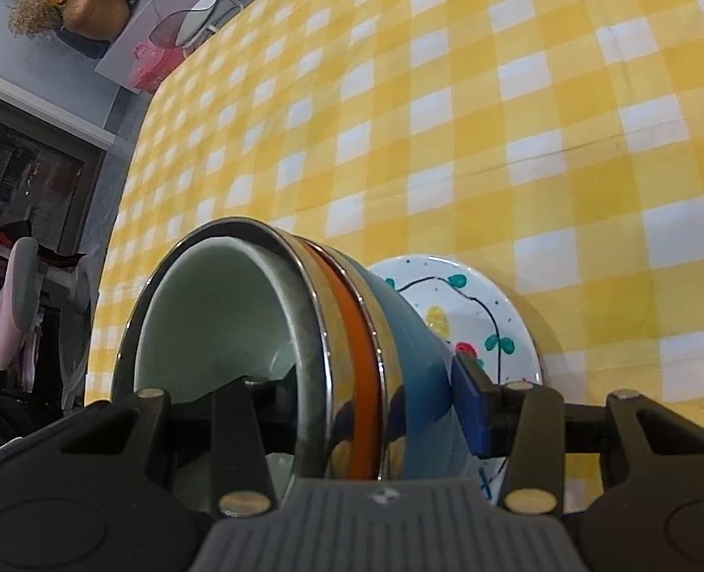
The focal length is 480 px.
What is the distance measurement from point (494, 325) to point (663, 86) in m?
0.137

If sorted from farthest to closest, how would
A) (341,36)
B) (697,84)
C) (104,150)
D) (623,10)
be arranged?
(104,150), (341,36), (623,10), (697,84)

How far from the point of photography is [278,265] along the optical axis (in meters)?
0.119

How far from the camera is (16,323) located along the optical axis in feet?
4.163

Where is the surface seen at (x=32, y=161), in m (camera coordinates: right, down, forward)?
(-1.786, -0.643, 2.218)

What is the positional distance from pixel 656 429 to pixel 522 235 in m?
0.150

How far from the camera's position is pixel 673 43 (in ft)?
0.574

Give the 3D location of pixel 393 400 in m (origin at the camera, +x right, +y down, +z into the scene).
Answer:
(0.009, 0.026, 0.109)

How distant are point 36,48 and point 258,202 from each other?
248.5cm

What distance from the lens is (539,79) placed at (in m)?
0.226

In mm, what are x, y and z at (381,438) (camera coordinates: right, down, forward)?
(6, 34, 105)

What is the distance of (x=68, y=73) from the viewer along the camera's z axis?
208.6 centimetres

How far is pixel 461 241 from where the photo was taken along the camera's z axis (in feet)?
0.772

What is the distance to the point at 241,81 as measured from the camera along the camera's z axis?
1.526ft

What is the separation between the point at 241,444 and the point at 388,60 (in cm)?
30.3

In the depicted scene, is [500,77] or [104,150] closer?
[500,77]

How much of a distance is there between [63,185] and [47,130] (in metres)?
0.365

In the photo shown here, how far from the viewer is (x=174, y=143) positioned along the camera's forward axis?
0.542m

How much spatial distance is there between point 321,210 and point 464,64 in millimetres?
130

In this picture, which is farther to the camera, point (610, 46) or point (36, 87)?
point (36, 87)

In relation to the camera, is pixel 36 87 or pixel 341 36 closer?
pixel 341 36

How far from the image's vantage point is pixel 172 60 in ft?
5.626

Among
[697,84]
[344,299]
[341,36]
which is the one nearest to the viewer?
[344,299]
